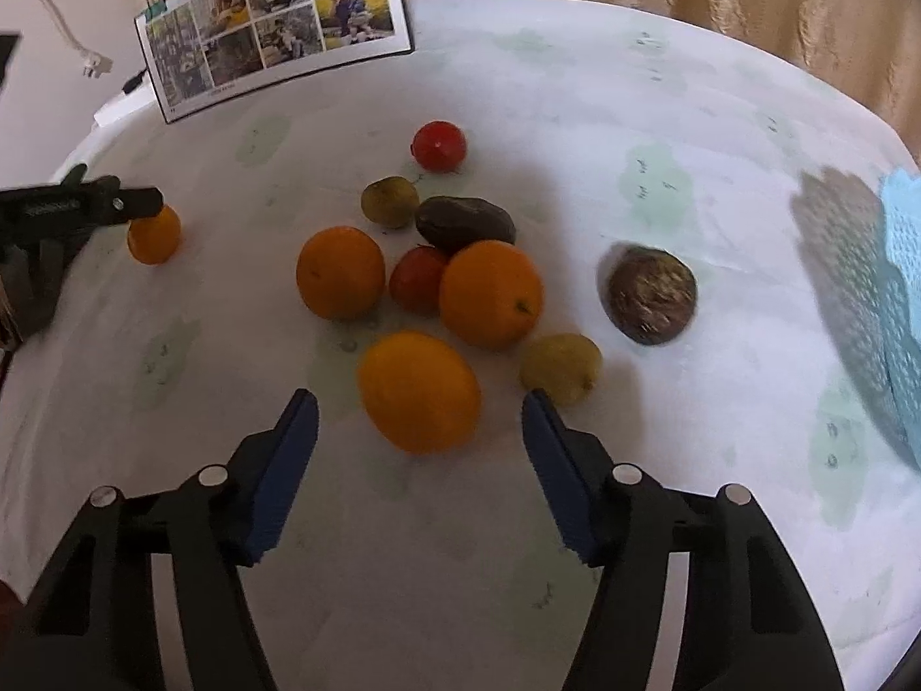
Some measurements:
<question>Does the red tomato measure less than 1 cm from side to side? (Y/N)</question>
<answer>N</answer>
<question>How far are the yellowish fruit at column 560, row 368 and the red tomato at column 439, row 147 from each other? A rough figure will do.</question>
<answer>About 13 cm.</answer>
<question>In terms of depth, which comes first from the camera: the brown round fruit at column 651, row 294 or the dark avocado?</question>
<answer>It's the brown round fruit.</answer>
